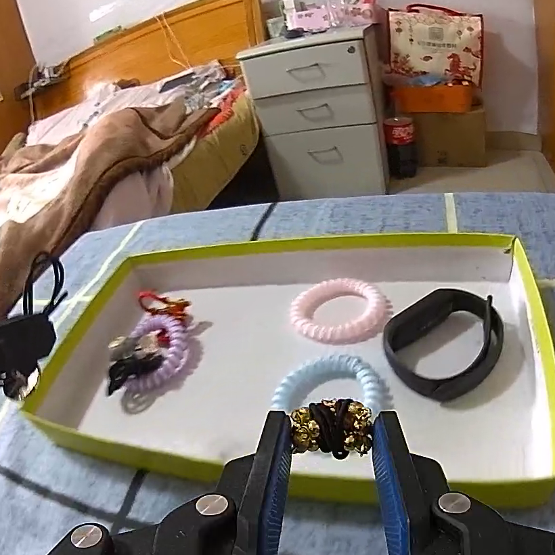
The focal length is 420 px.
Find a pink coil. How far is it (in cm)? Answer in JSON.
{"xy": [363, 328], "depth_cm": 22.6}
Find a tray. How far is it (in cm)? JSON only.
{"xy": [498, 441], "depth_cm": 16.9}
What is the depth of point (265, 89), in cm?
113.7
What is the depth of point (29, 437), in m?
0.216
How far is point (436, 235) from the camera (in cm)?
23.5
